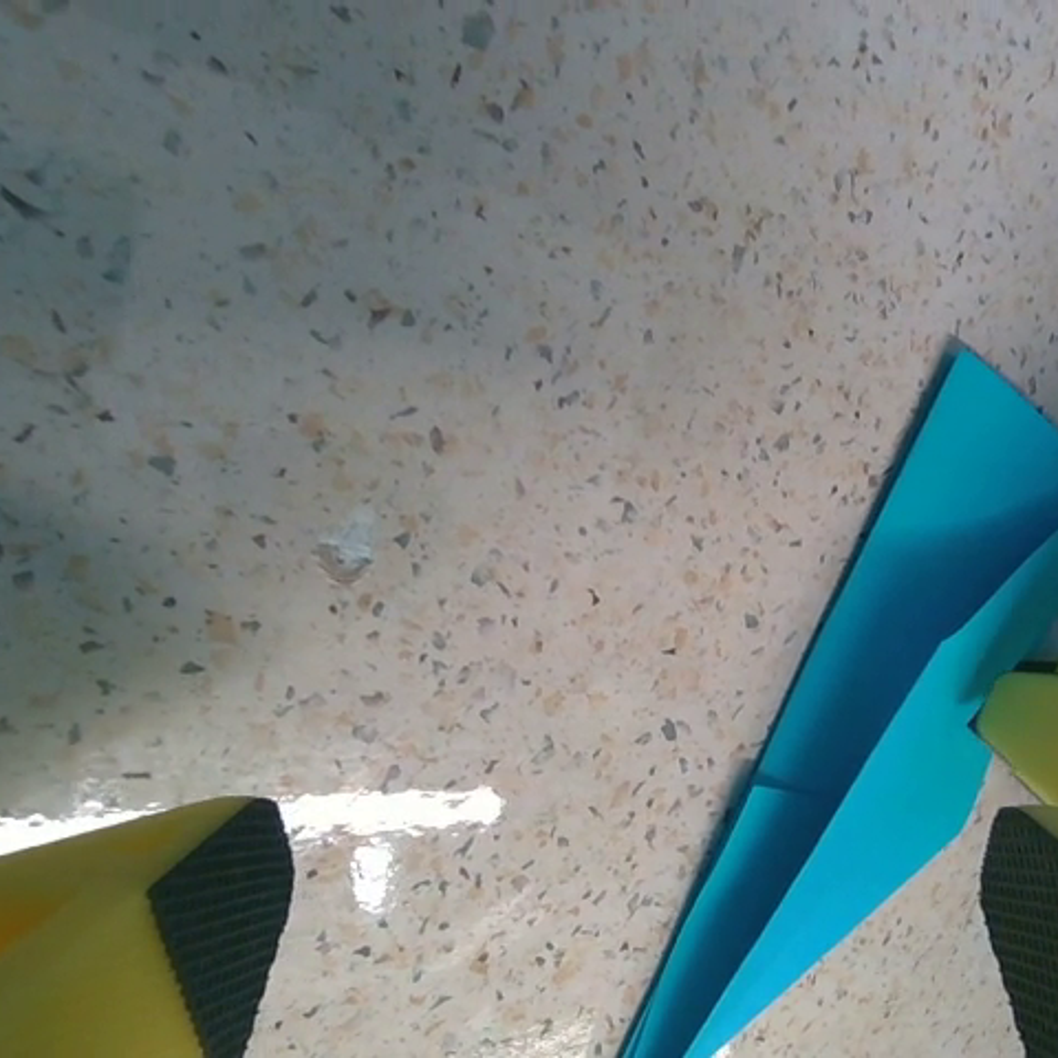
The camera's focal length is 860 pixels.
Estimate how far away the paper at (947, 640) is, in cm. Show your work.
True size: about 15.5 cm
Opposite edges: (768, 1004), (1052, 427)
Size in the image = sqrt((1052 - 768)^2 + (1004 - 427)^2) = 643 px
Depth = focal length * true size / size in the image = 860 * 15.5 / 643 = 20.7 cm
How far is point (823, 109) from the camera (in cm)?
14.9
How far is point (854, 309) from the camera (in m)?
0.165
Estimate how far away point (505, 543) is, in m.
0.133
